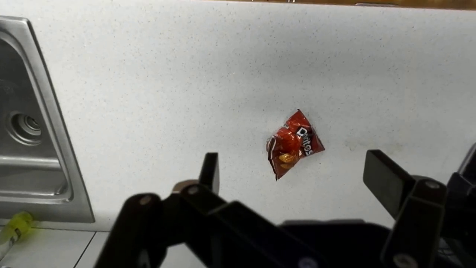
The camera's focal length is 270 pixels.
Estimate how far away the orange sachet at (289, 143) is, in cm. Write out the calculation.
Actual span ≈ 11.3 cm
Edge pixels: (268, 157), (313, 128)
Span in pixels = sqrt((313 - 268)^2 + (157 - 128)^2) = 54 px
Depth = focal length * actual span / span in pixels = 270 * 11.3 / 54 = 56.5 cm
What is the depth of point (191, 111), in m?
0.596
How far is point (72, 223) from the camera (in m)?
0.784
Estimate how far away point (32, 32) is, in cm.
53.0
